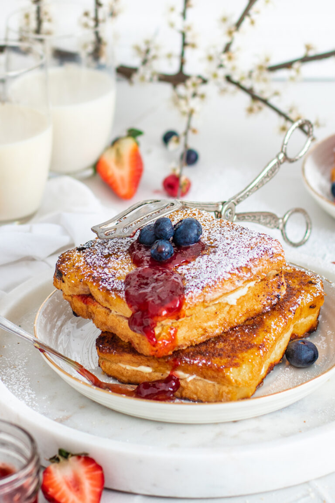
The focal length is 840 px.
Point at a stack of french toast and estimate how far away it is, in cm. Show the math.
Position in the image: (192, 305)
Edges: (53, 283), (317, 317)
Span in pixels = sqrt((317 - 53)**2 + (317 - 283)**2) = 266 px
Physical span ~ 12.4 cm
Depth = focal length * physical span / span in pixels = 840 * 12.4 / 266 = 39.2 cm
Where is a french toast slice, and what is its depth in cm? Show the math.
Position in the image: (204, 280)
Edges: (63, 295), (282, 275)
Span in pixels = sqrt((282 - 63)**2 + (295 - 275)**2) = 220 px
Physical span ~ 10.4 cm
Depth = focal length * physical span / span in pixels = 840 * 10.4 / 220 = 39.7 cm
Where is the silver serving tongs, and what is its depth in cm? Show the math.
Position in the image: (218, 208)
Edges: (96, 234), (307, 149)
Span in pixels = sqrt((307 - 96)**2 + (234 - 149)**2) = 227 px
Physical span ~ 12.8 cm
Depth = focal length * physical span / span in pixels = 840 * 12.8 / 227 = 47.4 cm
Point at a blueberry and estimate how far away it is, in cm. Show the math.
Position in the image: (301, 353)
Edges: (285, 352), (318, 354)
Span in pixels = sqrt((318 - 285)**2 + (354 - 352)**2) = 33 px
Physical span ~ 1.6 cm
Depth = focal length * physical span / span in pixels = 840 * 1.6 / 33 = 40.7 cm
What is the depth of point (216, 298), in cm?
38.2
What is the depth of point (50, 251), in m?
0.505
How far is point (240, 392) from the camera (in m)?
0.371
